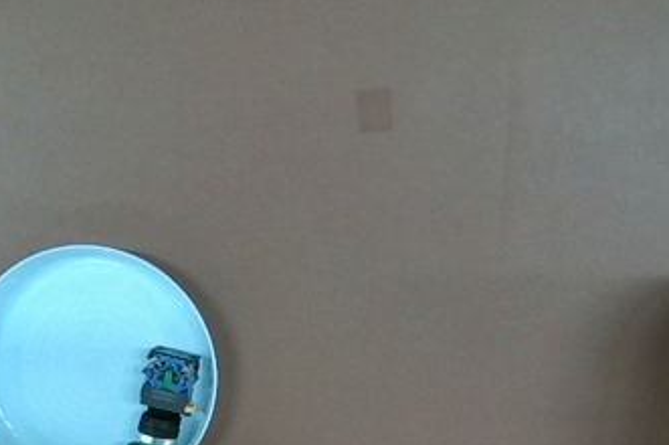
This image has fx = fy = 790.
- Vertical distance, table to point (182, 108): 0 centimetres
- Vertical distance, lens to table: 56 centimetres
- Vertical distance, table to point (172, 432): 3 centimetres
